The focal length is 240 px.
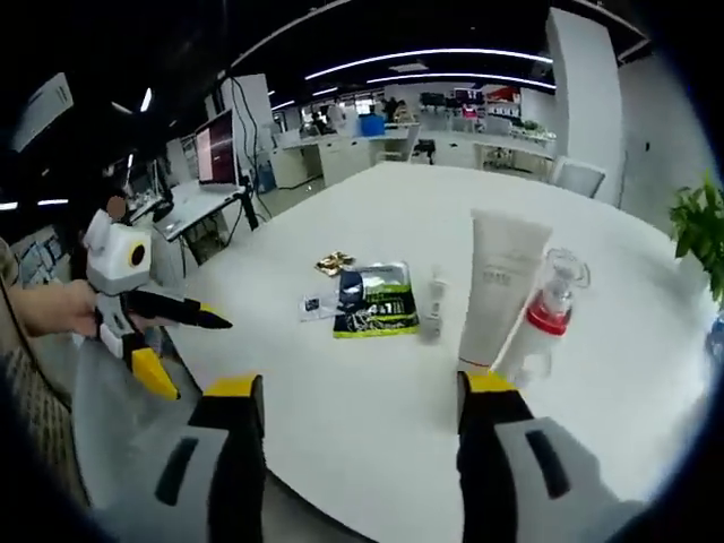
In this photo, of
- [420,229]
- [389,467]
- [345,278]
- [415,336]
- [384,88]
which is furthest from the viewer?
[384,88]

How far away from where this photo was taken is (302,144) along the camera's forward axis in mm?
2971

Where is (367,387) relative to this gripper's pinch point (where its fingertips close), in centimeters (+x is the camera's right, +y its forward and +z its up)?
(-0.4, 11.9, -7.8)

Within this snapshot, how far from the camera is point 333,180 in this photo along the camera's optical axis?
2923 millimetres

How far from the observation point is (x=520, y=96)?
123.41 inches

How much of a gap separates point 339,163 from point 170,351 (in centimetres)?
283.1

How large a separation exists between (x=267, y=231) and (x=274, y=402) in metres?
0.503

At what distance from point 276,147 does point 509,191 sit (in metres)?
3.652

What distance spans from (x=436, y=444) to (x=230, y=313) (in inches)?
14.77

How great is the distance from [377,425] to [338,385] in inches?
2.69

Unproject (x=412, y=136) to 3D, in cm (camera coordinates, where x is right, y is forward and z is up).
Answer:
(48.8, 195.0, 125.9)

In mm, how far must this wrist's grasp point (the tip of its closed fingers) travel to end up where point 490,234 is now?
115

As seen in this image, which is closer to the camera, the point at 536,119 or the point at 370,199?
the point at 370,199

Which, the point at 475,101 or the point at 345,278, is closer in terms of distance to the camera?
the point at 345,278

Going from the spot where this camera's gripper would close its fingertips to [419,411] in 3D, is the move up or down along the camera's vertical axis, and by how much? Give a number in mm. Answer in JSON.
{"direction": "down", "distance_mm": 94}

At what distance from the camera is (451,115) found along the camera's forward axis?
3402 millimetres

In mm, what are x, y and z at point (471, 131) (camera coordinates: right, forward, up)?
(1941, 3329, 2424)

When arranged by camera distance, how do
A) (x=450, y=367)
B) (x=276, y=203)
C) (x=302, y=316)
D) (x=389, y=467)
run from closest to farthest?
1. (x=389, y=467)
2. (x=450, y=367)
3. (x=302, y=316)
4. (x=276, y=203)

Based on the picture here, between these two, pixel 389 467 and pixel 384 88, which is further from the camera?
pixel 384 88

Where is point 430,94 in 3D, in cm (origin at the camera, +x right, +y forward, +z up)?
(147.1, 384.2, 369.5)

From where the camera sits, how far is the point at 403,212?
0.608 m

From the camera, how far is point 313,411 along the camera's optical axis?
22.8 centimetres

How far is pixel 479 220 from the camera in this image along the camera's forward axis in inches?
5.85

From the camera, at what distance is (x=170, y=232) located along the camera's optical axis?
451 mm

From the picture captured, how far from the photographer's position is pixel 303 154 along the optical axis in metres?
3.464

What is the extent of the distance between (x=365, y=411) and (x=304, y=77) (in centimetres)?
582.0

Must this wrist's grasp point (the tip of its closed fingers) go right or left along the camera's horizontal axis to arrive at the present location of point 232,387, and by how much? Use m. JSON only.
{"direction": "left", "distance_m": 0.068}
